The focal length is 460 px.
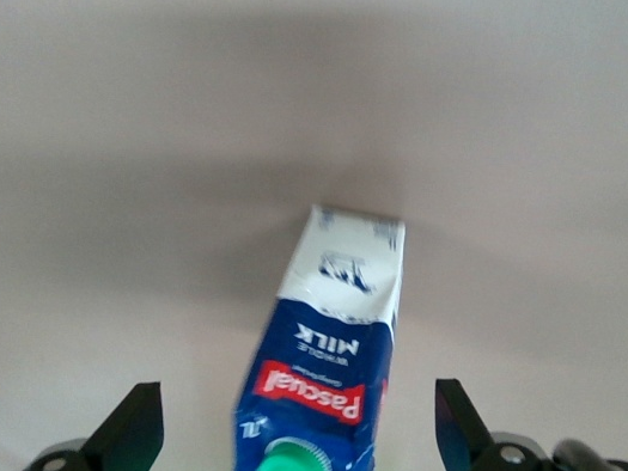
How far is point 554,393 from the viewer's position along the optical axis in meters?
0.417

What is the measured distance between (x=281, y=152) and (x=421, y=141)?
104 mm

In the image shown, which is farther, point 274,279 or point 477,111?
point 274,279

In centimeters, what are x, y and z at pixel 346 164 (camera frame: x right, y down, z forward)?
(2.4, -5.4, 34.7)

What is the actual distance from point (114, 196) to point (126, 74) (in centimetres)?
10.6

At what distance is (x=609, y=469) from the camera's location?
0.096m

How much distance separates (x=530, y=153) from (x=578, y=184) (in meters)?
0.043

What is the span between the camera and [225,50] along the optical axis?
0.322m

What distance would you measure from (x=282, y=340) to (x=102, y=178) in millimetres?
239

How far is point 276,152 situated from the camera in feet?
1.154

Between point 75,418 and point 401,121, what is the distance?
506mm

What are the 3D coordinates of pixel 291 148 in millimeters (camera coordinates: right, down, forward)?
(-17, -66, 349)

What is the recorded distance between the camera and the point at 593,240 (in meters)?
0.341

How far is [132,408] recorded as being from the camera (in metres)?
0.133

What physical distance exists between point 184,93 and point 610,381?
43.1 centimetres

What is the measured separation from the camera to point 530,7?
0.276m

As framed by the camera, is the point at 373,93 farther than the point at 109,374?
No

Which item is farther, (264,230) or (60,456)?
(264,230)

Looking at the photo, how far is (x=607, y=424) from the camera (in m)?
0.424

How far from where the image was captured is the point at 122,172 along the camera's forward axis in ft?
1.259

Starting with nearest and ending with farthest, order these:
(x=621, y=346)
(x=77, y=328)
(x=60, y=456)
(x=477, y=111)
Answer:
(x=60, y=456), (x=477, y=111), (x=621, y=346), (x=77, y=328)

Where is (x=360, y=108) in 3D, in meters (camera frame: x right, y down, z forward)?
(0.033, -0.091, 0.325)

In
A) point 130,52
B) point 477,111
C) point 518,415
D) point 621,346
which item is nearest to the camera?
point 477,111
